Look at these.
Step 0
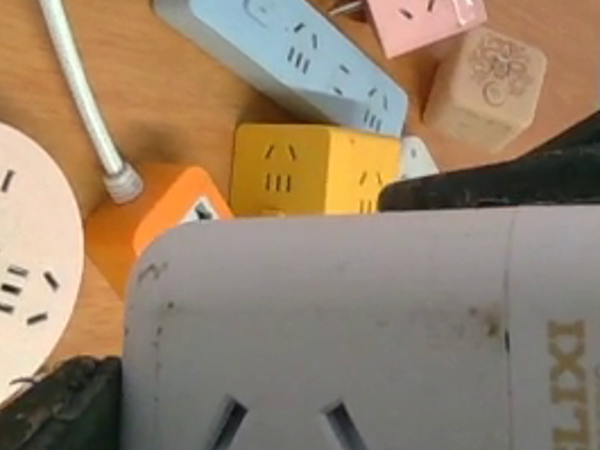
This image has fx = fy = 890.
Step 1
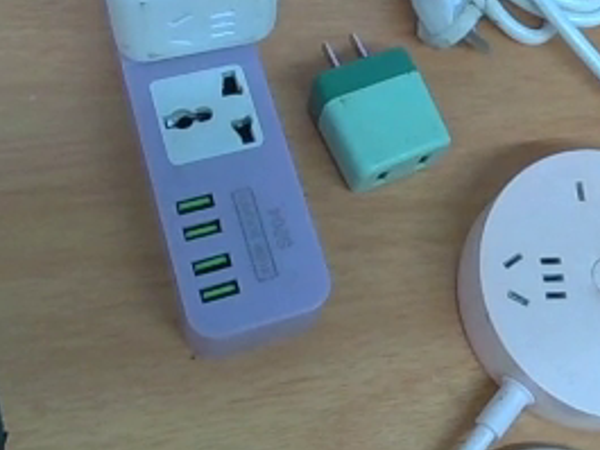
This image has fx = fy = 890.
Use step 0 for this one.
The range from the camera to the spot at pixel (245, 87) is 0.437 m.
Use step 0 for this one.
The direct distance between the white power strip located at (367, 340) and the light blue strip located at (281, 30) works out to 0.346 m.
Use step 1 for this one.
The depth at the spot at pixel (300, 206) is 0.312 m.
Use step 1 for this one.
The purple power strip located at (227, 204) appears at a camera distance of 0.310 m.
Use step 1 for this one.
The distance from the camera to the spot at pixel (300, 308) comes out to 0.301 m.
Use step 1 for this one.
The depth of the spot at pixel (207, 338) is 0.298 m.
